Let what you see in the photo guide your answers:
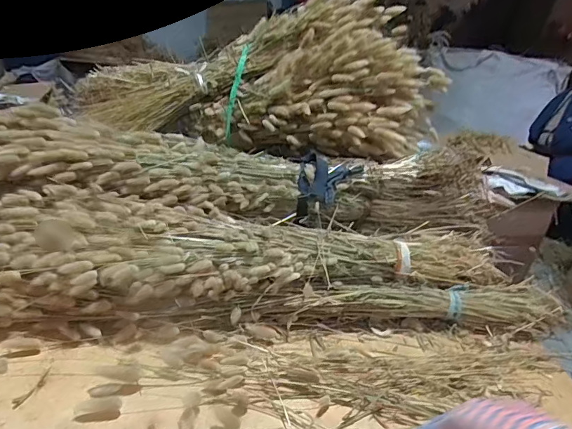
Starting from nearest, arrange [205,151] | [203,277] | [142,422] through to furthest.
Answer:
1. [142,422]
2. [203,277]
3. [205,151]

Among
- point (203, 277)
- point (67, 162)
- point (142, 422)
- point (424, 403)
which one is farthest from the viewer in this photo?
point (67, 162)

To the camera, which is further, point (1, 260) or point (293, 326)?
point (293, 326)

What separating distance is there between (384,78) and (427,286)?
0.474m

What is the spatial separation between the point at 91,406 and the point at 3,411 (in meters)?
0.104

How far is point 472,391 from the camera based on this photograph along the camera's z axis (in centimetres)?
60.7

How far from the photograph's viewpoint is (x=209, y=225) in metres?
0.690

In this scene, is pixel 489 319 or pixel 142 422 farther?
pixel 489 319

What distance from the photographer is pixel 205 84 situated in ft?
3.470

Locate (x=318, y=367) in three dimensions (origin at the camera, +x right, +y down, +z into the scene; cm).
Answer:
(4.5, 21.5, 58.6)

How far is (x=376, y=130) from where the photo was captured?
961 mm

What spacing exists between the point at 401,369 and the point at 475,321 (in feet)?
0.752

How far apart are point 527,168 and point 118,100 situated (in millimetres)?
1429

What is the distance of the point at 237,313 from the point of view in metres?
0.642

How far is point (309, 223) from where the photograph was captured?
2.936ft

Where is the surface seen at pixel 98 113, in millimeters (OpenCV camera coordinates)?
(-463, -242, 1076)

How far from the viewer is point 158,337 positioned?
61.6cm

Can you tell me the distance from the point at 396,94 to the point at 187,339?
0.698 meters

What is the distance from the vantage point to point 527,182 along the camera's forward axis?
150.1 cm

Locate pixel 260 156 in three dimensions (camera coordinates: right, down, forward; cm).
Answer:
(-5.8, -11.6, 93.3)

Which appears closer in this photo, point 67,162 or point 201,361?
point 201,361

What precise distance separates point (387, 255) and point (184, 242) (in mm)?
335

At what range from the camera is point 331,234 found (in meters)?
0.733
